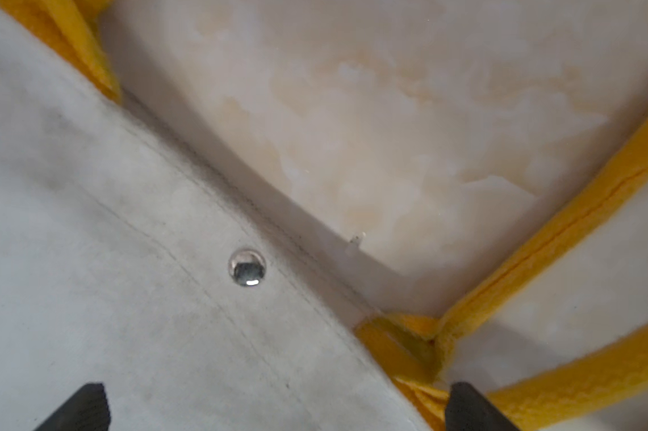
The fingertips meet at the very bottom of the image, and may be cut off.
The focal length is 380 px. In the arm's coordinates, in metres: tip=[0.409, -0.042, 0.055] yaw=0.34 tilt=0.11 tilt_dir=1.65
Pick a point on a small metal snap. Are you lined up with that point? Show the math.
Small metal snap: at (246, 266)
Where the gripper would land: (275, 297)
Error right in the picture ≈ -0.009 m
Error up in the picture ≈ 0.016 m
Picture right, in the arm's axes = (cos(yaw), sin(yaw)) = (cos(0.34), sin(0.34)) = (0.943, 0.333)
Picture up, in the arm's axes = (-sin(yaw), cos(yaw)) = (-0.333, 0.943)
Move = error right * picture right + error up * picture up = -0.009 * (0.943, 0.333) + 0.016 * (-0.333, 0.943) = (-0.014, 0.012) m
Target = tip + move = (0.409, -0.042) + (-0.014, 0.012) = (0.395, -0.030) m
Distance to move = sqrt((-0.014)^2 + 0.012^2) = 0.018 m
Lined up (within 0.02 m)? 0.018 < 0.02, so yes
